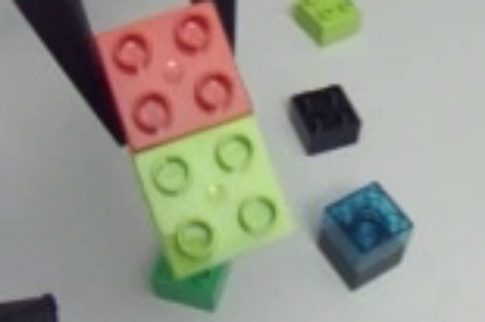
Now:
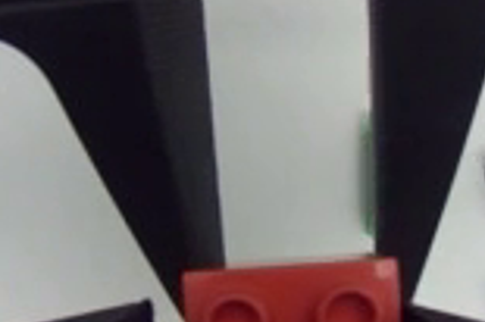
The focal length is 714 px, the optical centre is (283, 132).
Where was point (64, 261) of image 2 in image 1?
out of view
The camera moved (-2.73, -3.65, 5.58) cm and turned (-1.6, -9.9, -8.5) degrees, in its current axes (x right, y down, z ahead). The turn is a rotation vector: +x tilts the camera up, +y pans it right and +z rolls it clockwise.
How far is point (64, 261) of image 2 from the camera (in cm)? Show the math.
In image 1: out of view, so can't triangulate
Estimated depth: about 33.1 cm
